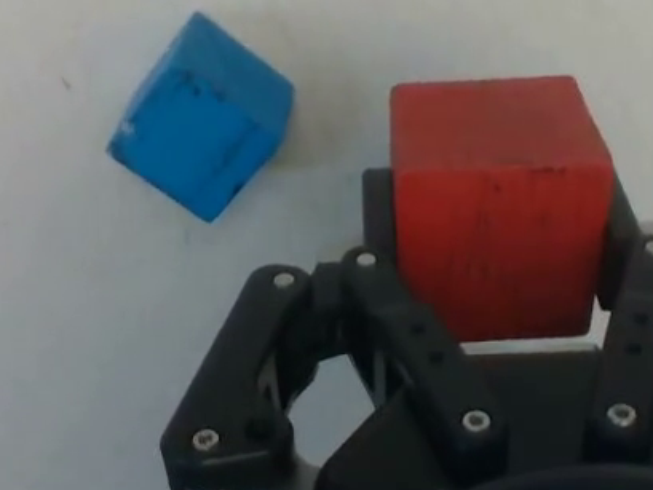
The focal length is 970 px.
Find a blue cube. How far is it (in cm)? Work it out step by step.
Location: (203, 115)
Edges: (158, 188), (254, 55)
Apparent span = sqrt((254 - 158)**2 + (188 - 55)**2) = 164 px
Actual span ~ 6.7 cm
Depth = focal length * actual span / apparent span = 970 * 6.7 / 164 = 39.6 cm
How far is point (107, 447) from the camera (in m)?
0.540
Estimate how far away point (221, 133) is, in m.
0.365
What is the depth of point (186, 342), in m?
0.493
